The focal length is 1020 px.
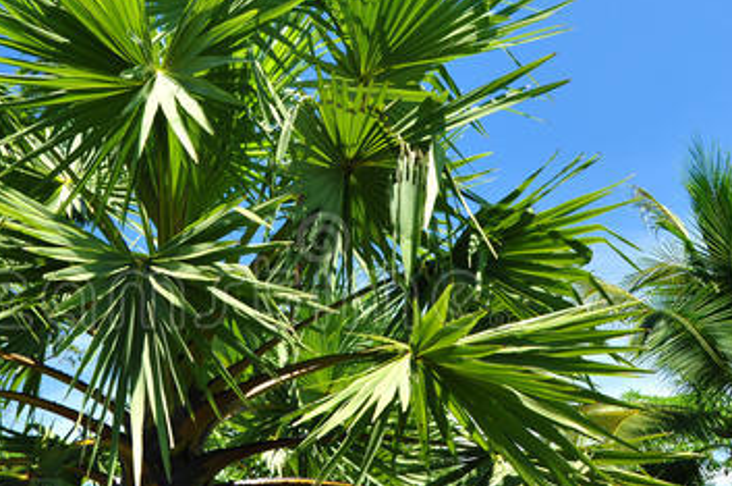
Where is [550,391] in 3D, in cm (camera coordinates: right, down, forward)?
(94, 77, 551)

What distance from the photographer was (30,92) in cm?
763

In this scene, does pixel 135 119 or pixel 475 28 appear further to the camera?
pixel 475 28

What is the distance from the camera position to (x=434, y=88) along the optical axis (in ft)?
25.1

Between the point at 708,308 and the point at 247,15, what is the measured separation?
12867 mm

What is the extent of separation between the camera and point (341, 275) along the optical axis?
707 centimetres

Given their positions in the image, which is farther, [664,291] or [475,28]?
[664,291]

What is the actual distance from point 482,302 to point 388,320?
823mm

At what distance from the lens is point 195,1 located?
5.81 m

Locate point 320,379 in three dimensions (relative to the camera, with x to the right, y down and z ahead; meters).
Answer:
(-0.35, 1.02, 7.63)

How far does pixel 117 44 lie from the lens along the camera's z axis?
611 cm

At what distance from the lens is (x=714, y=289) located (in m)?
17.3

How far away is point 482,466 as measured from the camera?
25.3 ft

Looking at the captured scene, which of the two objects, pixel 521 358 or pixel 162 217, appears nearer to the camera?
pixel 521 358

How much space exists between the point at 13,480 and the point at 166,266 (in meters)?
1.63

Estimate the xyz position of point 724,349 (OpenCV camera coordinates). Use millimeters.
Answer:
(5485, 1680, 17003)

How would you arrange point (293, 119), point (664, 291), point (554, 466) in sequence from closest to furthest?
1. point (554, 466)
2. point (293, 119)
3. point (664, 291)

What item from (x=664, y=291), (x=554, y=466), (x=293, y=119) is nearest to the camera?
(x=554, y=466)

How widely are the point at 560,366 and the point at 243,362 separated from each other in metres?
2.68

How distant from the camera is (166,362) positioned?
19.7 ft

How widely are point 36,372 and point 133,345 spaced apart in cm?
224

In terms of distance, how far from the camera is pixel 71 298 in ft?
19.1

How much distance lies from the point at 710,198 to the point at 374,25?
11.7 metres
